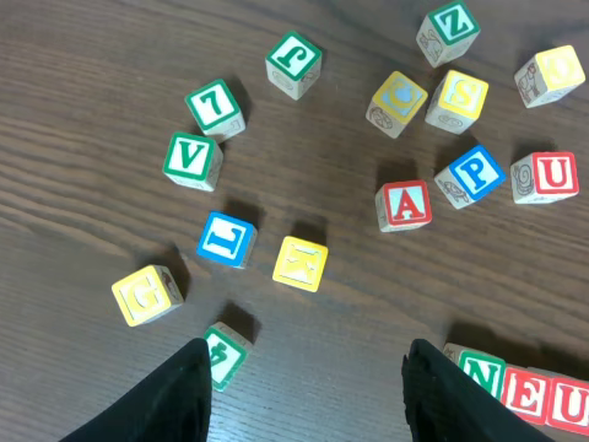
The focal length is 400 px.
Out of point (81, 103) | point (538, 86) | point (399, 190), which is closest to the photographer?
point (399, 190)

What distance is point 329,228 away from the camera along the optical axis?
29.2 cm

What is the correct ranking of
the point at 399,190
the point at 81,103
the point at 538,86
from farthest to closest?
the point at 81,103 > the point at 538,86 > the point at 399,190

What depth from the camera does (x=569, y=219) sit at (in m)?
0.291

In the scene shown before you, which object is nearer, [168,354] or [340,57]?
[168,354]

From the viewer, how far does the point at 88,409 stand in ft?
0.903

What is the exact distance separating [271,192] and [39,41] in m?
0.223

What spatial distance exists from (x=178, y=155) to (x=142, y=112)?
6.6cm

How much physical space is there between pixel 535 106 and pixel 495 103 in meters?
0.032

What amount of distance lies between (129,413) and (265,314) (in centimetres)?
22.5

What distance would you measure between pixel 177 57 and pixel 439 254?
0.252 metres

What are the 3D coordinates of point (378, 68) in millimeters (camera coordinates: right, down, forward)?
(66, -120, 312)

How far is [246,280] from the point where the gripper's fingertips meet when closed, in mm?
196

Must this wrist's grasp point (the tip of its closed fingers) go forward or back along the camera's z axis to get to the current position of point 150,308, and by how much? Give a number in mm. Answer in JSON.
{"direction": "forward", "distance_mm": 160}

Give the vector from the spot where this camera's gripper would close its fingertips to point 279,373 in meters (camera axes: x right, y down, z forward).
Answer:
(-0.012, 0.072, 0.182)

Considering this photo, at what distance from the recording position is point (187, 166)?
270mm

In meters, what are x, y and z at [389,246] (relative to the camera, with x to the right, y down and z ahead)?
(0.070, 0.018, 0.290)

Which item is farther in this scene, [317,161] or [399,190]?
[317,161]

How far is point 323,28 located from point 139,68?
14.9 centimetres

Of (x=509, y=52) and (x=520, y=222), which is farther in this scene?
(x=509, y=52)

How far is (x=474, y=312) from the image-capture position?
28.2 centimetres

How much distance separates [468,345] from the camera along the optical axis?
0.278 m

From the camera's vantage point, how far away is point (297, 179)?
0.980 feet

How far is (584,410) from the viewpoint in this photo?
0.242 m

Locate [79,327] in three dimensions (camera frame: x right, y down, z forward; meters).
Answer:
(-0.152, 0.075, 0.284)

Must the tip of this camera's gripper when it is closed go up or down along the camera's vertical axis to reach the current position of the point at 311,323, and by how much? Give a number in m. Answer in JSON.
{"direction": "down", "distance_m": 0.039}

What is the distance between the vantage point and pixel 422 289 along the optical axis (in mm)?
285
